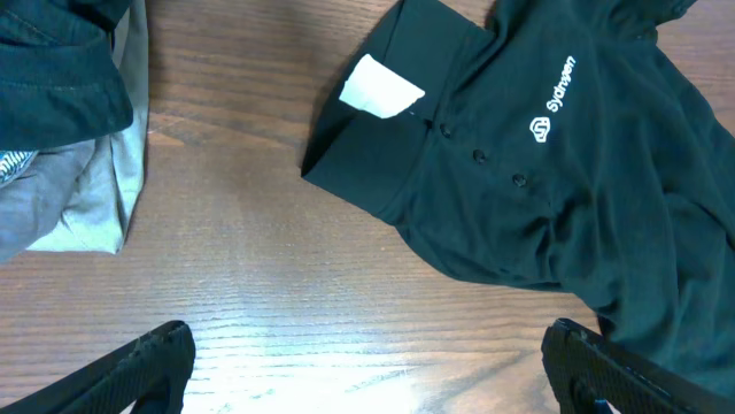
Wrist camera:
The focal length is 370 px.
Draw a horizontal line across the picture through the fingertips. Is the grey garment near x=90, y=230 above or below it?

above

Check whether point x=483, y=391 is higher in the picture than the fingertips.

no

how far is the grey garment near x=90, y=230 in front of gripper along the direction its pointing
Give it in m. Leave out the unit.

0.131

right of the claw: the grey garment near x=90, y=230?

no

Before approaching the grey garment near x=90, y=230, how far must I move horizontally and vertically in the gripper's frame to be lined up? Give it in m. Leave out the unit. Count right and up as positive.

-0.175, -0.043

